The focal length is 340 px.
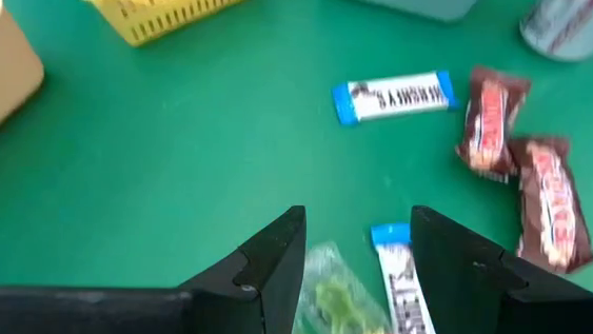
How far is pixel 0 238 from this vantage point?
20.9cm

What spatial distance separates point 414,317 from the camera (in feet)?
0.597

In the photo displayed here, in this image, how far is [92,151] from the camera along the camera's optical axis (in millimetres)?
236

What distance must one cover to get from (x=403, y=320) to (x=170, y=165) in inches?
6.78

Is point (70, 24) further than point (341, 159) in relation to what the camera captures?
Yes

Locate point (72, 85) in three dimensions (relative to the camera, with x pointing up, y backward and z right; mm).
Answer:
(61, -262, -168)

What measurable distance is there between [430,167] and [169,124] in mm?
186

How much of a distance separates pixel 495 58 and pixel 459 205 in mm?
147

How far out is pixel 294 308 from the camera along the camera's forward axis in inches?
3.43

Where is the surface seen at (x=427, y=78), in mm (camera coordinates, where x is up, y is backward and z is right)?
(69, -258, 101)

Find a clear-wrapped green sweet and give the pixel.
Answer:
[338, 302]

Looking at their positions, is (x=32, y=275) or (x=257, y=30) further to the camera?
(x=257, y=30)

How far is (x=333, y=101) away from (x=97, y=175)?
169mm

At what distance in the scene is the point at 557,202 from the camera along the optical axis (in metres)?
0.190

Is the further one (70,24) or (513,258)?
(70,24)

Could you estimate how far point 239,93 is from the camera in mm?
259

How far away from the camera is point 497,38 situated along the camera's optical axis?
291 mm

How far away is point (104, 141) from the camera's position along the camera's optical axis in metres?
0.239

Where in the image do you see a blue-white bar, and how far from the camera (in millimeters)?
(406, 291), 189 millimeters
